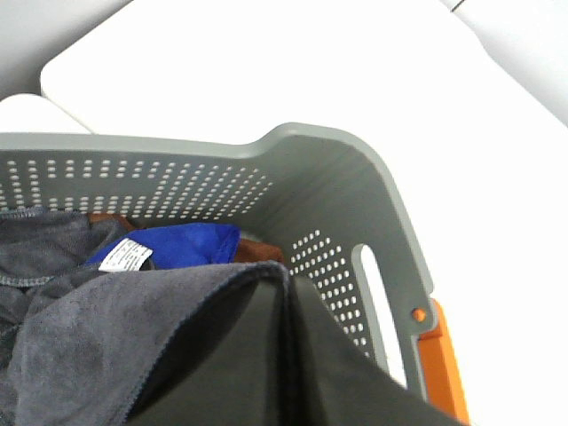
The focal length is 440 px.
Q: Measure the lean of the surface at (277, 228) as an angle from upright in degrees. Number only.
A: 10
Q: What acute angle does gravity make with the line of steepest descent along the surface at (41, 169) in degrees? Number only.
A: 1
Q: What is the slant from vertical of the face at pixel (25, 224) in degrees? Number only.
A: 31
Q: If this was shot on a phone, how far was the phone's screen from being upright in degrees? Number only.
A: 58
